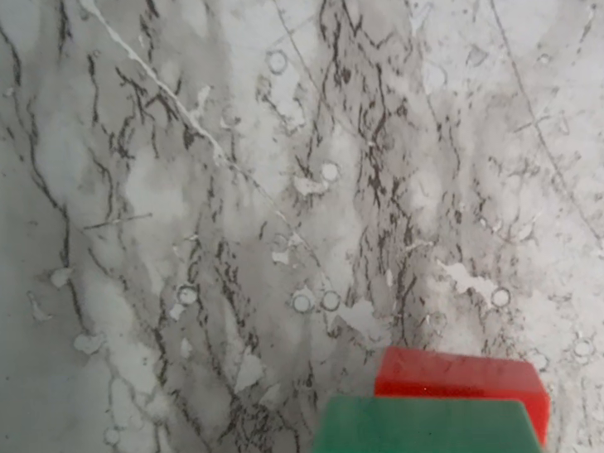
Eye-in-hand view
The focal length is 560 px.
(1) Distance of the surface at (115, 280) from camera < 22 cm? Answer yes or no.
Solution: Yes
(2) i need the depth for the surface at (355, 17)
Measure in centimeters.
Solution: 14.3
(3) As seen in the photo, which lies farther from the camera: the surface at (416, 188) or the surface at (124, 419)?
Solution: surface at (124, 419)
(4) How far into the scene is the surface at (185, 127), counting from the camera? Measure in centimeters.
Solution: 15.5
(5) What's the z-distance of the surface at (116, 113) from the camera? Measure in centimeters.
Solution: 15.8
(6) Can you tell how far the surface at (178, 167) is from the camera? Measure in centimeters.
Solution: 15.6
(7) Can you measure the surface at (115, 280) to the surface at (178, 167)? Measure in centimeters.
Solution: 3.4
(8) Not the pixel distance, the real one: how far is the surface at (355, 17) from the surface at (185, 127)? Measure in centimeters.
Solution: 5.1
